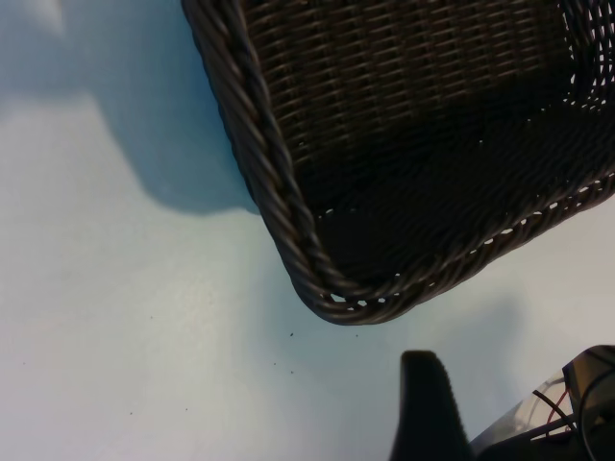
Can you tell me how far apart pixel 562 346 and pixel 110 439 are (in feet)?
1.053

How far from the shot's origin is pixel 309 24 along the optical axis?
0.760ft

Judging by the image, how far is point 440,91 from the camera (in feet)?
0.870

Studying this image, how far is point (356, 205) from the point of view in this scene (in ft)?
0.819

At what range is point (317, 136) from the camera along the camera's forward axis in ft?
0.798

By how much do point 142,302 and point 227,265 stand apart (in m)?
0.043

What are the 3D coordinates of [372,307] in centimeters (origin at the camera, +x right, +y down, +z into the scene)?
(2.2, 3.3, 18.5)

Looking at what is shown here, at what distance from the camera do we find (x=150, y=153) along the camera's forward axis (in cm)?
22.0

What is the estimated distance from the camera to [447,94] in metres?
0.267

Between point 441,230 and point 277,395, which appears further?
point 277,395

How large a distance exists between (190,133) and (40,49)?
0.065m

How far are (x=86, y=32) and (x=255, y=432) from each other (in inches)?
8.35

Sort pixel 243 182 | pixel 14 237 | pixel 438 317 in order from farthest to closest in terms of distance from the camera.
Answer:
pixel 438 317
pixel 243 182
pixel 14 237

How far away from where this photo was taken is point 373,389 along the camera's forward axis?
307 mm

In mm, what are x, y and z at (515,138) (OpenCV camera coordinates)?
(106, -42, 263)

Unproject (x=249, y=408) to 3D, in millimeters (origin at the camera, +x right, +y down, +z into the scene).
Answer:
(-34, 102, 267)

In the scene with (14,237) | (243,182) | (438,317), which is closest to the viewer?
(14,237)

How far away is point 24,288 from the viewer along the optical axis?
0.669ft

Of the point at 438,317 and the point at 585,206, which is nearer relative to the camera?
the point at 585,206

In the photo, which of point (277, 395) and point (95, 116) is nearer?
point (95, 116)

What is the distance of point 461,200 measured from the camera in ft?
0.746

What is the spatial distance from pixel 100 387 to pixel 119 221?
0.251ft

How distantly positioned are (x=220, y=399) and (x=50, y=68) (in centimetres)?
17.3
